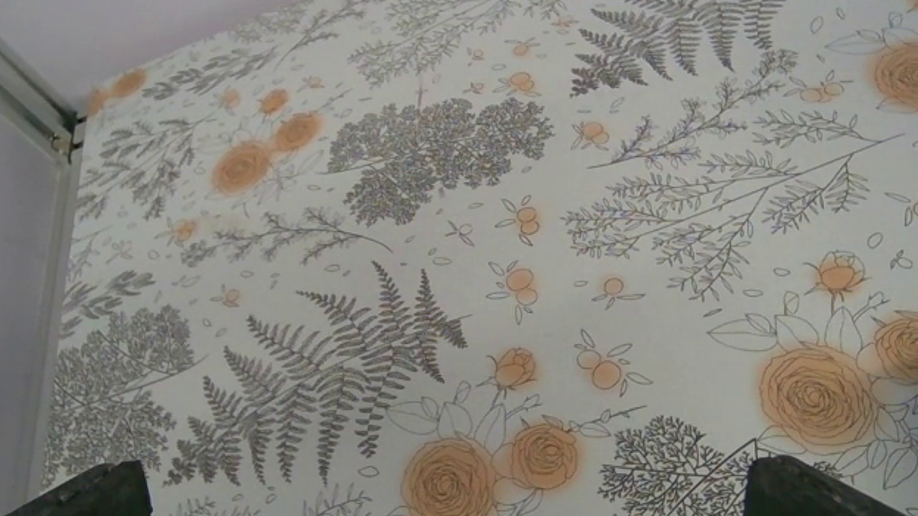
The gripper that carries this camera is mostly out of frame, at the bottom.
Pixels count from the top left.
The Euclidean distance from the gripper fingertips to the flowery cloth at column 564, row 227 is 22.9 cm.
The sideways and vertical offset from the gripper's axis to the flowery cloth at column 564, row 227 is 6.0 cm to the right and 4.2 cm down.
